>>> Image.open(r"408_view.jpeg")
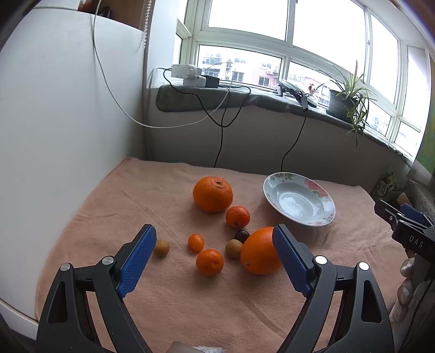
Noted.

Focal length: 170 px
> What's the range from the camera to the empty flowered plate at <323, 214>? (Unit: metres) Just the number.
0.298
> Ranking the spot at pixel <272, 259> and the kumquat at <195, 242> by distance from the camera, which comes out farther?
kumquat at <195, 242>
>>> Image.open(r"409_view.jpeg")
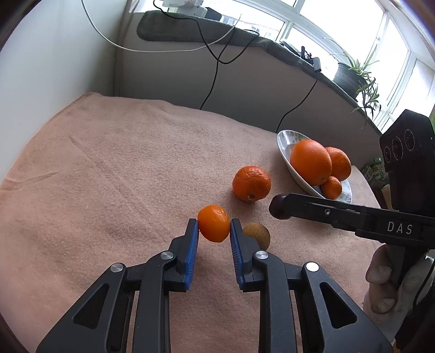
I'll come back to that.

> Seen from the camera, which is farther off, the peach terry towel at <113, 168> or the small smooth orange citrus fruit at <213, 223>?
peach terry towel
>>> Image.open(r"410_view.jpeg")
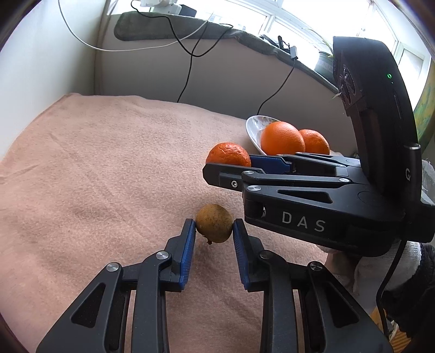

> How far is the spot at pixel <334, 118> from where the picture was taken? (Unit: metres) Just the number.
0.509
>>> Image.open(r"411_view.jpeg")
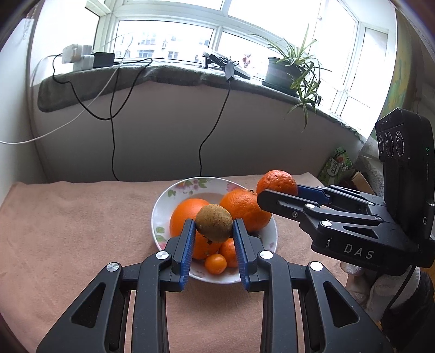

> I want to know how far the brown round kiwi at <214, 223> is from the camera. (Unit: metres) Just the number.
0.111
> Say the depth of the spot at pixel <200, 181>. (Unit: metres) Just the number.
0.278
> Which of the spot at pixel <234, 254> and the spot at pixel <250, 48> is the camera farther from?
spot at pixel <250, 48>
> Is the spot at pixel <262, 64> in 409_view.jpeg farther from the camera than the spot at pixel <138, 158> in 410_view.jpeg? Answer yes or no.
Yes
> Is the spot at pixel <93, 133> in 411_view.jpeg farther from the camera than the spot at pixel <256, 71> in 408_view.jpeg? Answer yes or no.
No
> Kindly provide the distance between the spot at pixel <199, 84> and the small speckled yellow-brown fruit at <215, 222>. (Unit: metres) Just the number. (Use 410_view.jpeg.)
0.391
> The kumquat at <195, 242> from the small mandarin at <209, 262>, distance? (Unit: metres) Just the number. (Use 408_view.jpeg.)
0.049
